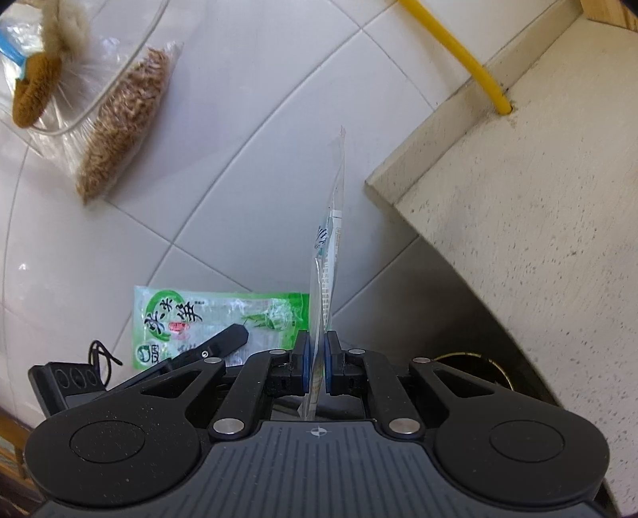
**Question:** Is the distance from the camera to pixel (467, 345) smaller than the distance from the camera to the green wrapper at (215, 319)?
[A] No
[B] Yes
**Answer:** A

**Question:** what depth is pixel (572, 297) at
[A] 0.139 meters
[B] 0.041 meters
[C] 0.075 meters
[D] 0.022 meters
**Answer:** A

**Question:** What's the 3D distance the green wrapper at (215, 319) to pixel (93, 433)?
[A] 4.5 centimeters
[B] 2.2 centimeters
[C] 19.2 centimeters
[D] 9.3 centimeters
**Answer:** C

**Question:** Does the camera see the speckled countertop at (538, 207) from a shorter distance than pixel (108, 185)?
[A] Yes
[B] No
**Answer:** A

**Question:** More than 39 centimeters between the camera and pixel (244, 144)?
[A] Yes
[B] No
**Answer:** B

